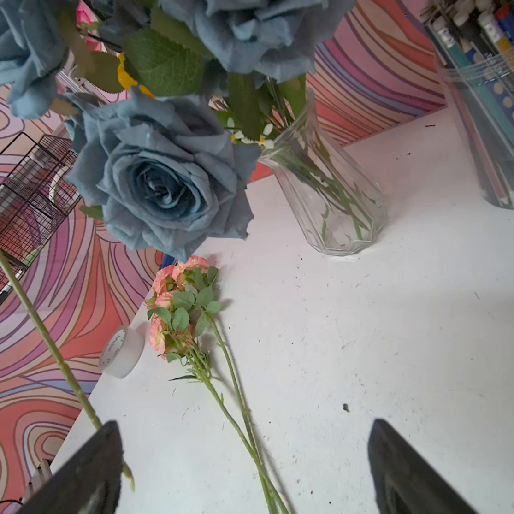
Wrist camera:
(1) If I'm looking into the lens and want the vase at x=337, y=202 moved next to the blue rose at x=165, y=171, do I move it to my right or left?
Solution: Right
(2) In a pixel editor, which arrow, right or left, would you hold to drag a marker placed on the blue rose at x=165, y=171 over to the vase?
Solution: Right
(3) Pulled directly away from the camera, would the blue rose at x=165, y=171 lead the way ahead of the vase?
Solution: No
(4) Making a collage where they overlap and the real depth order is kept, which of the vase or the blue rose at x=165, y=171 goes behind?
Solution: The vase
